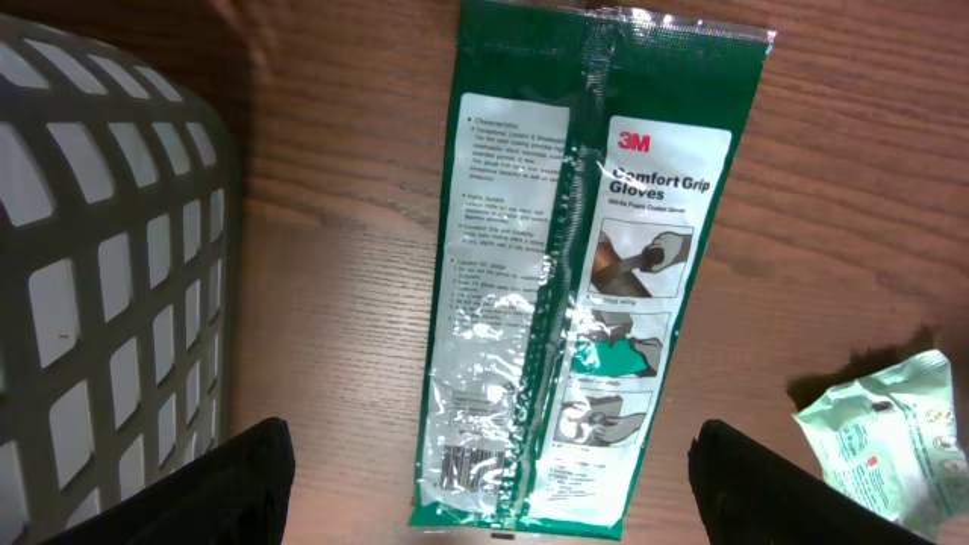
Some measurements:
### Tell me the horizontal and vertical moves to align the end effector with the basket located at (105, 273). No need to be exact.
Left 10 centimetres, then up 2 centimetres

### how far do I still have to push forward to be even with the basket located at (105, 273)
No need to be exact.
~5 centimetres

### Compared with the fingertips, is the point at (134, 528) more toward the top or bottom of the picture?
Bottom

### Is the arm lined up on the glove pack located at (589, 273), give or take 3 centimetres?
Nope

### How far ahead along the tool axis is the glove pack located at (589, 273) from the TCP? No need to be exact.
~15 centimetres

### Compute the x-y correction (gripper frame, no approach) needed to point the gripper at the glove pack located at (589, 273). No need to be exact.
Right 5 centimetres, then down 4 centimetres

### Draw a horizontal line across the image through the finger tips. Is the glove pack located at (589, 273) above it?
Yep

